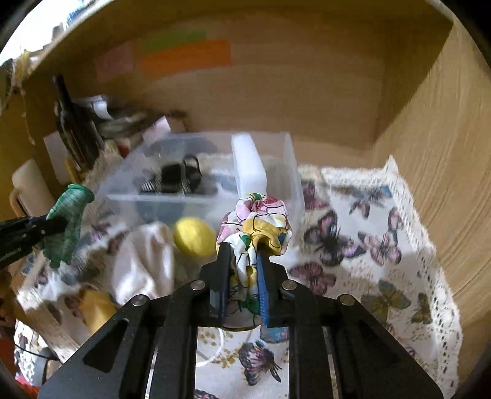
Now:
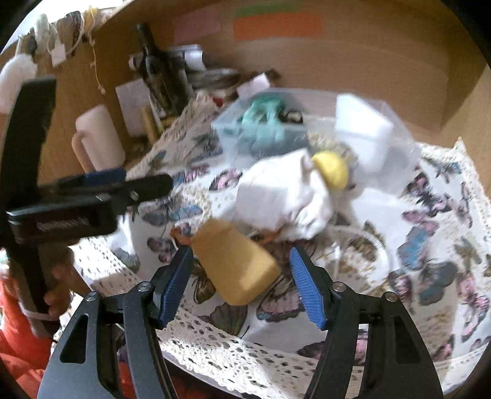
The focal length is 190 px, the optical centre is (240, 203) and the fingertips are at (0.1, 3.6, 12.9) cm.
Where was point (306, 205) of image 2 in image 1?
[138, 290]
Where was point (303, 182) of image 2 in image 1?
[151, 261]
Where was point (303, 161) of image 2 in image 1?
[153, 238]
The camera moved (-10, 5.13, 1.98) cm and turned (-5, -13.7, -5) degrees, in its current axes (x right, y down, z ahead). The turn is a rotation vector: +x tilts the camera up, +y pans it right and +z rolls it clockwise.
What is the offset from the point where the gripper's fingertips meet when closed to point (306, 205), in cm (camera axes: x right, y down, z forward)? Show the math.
Same point in image 1: (138, 290)
Lens distortion: too large to triangulate
Depth by eye ≈ 12.8 cm
Right of the camera ≈ 4.6 cm
Down from the camera ≈ 0.1 cm
Offset = (right, down, depth) − fingertips = (4.6, 0.1, 12.8) − (0.1, 3.6, 12.9) = (4.5, -3.5, -0.1) cm
If I closed now, would that point be between the fingertips? no
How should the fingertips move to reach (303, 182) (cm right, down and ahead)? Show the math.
Same point in image 1: (151, 261)
Lens distortion: too large to triangulate
Depth by eye ≈ 14.7 cm
Right of the camera ≈ 5.1 cm
Down from the camera ≈ -1.7 cm
Offset = (right, down, depth) − fingertips = (5.1, -1.7, 14.7) − (0.1, 3.6, 12.9) = (5.0, -5.3, 1.8) cm
If I closed now, would that point be between the fingertips? no
